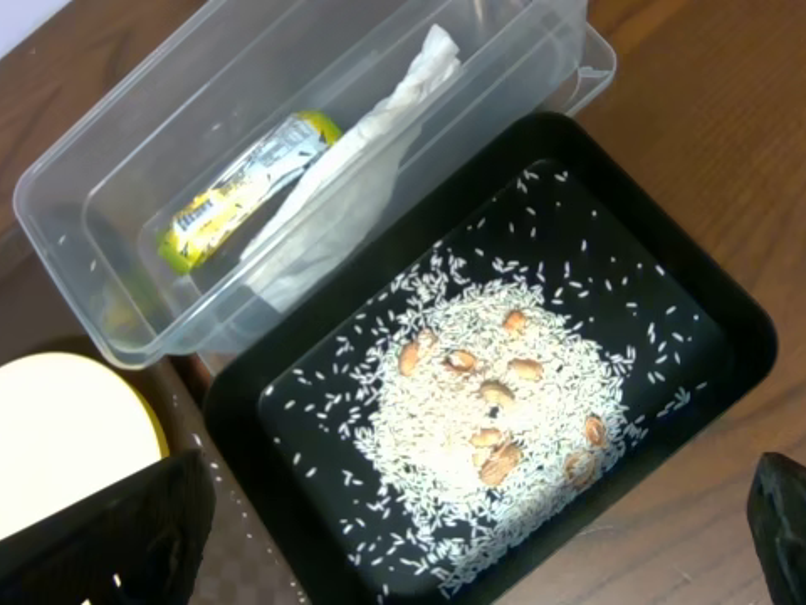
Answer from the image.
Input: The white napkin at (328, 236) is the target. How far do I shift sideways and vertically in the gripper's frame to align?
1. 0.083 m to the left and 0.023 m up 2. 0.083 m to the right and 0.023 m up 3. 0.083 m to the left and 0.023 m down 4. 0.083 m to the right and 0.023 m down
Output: 3
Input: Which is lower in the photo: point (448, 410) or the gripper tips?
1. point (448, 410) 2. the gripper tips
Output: 2
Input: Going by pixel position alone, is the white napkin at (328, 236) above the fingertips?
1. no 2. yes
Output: 2
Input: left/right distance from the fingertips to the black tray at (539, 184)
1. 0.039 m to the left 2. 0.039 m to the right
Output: 2
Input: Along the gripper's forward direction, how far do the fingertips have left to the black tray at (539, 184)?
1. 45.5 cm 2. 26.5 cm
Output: 2
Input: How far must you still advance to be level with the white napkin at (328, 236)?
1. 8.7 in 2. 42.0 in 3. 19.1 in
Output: 1
